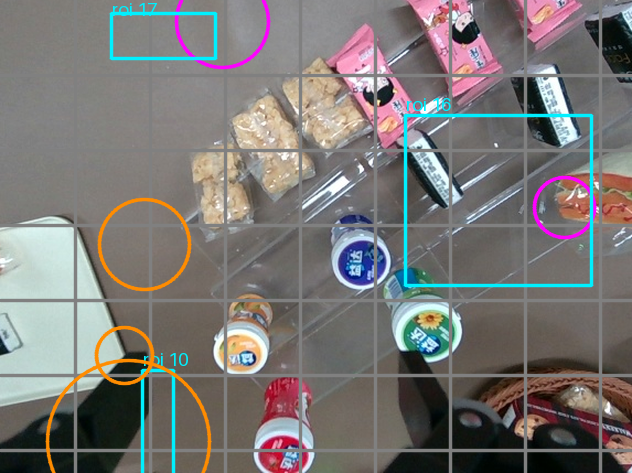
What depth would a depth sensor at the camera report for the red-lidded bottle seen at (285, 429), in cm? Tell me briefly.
Around 37.6 cm.
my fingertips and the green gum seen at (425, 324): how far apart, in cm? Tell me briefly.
22.1 cm, roughly.
